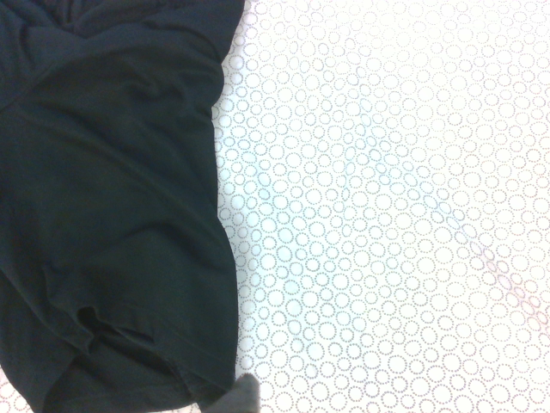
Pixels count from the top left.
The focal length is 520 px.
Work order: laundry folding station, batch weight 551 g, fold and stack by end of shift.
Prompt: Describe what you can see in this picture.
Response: A dark, wrinkled piece of clothing lies on the left over a white surface covered in a pattern of small rings, with a dark blurry shape at the bottom edge.

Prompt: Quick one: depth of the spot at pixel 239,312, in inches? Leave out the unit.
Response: 21.1

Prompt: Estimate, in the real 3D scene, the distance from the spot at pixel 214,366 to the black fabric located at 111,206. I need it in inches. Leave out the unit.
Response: 7.6

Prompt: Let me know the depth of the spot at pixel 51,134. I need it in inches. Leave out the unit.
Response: 21.8

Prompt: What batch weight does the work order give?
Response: 551 g

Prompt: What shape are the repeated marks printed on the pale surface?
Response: They are small circles with dotted outlines.

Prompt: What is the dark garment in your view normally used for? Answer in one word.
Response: Wearing

